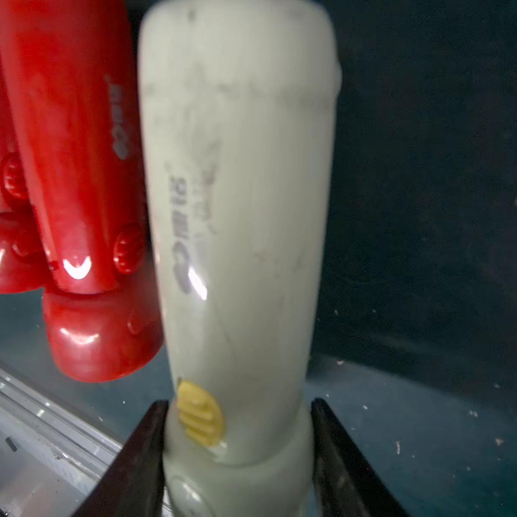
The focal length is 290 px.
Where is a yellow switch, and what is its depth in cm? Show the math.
Pixel: (200, 412)
Edge pixels: (184, 380), (214, 445)
Span in the image = sqrt((214 - 184)^2 + (445 - 380)^2) = 72 px
Actual span: about 1.6 cm
Distance from the camera = focal length * actual span / span in the image = 290 * 1.6 / 72 = 6.4 cm
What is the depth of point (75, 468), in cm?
29.6
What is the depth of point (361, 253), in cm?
9.4
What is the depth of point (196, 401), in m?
0.069
